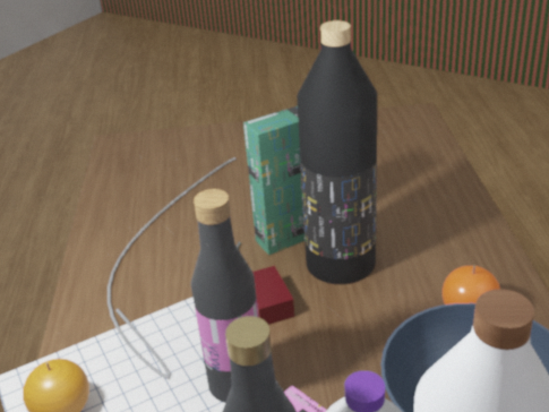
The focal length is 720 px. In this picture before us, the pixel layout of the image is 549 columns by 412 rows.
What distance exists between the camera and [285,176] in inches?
34.68

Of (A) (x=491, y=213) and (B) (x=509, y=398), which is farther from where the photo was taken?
(A) (x=491, y=213)

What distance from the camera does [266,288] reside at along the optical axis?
0.838m

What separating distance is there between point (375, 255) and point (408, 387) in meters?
0.213

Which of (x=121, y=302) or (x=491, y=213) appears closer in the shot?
(x=121, y=302)

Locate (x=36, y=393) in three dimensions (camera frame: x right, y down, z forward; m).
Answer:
(-0.227, 0.179, 0.700)

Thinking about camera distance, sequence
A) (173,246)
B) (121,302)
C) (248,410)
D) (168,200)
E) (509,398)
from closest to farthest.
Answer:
(509,398) → (248,410) → (121,302) → (173,246) → (168,200)

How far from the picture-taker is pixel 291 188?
0.895 m

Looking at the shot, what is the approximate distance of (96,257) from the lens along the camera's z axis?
95.4 centimetres

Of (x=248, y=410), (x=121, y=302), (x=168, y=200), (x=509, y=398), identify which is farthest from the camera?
(x=168, y=200)

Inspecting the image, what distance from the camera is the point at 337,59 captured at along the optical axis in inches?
29.02

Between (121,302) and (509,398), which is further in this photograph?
(121,302)

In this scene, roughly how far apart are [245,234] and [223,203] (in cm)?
35.2

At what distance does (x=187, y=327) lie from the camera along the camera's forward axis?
0.832 meters

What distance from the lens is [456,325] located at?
2.455ft

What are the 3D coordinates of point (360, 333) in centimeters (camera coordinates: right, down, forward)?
(9.6, 14.2, 80.6)

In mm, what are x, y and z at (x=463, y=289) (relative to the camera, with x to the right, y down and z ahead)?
(205, 90, 777)

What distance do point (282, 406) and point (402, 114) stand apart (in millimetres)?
792

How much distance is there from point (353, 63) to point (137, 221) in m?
0.421

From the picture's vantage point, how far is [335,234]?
2.733 ft

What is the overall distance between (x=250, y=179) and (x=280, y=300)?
0.542 feet

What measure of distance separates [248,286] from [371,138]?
22.7 cm

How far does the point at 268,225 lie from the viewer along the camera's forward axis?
0.906 metres
